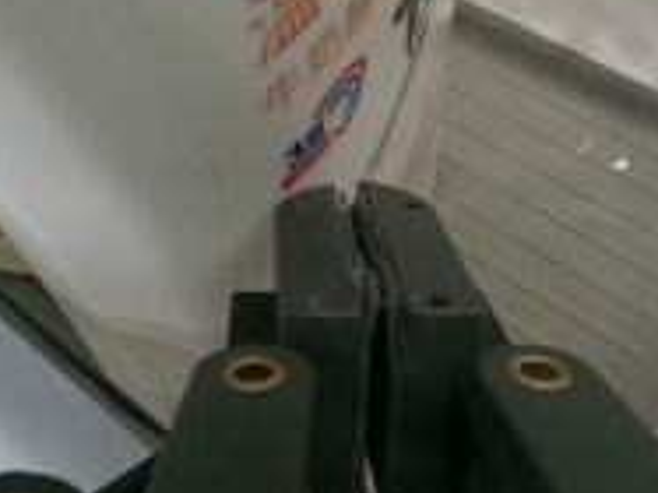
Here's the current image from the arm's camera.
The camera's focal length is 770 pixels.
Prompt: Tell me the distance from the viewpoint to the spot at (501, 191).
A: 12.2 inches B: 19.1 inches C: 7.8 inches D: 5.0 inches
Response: C: 7.8 inches

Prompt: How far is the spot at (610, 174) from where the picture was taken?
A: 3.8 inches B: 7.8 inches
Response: B: 7.8 inches

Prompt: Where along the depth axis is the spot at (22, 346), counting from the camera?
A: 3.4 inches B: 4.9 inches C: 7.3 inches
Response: C: 7.3 inches

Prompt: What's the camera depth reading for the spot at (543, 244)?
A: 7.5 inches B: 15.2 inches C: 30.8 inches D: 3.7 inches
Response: A: 7.5 inches

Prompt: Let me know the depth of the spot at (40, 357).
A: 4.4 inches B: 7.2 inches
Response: B: 7.2 inches

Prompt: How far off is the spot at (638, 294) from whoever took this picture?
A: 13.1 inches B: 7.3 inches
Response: B: 7.3 inches

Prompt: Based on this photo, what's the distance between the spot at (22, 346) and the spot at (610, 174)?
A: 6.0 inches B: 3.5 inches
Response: A: 6.0 inches

